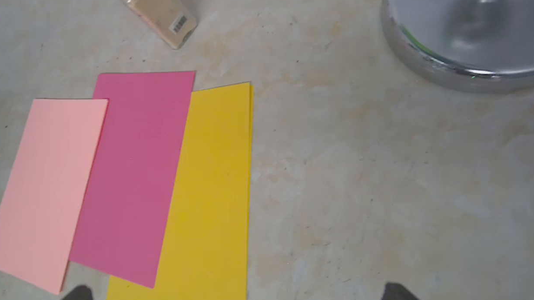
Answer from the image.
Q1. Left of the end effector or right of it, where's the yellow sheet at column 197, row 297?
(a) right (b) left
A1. b

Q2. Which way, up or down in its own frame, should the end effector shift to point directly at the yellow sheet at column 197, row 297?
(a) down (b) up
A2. a

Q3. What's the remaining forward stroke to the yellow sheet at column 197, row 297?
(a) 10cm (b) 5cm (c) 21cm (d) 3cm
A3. a

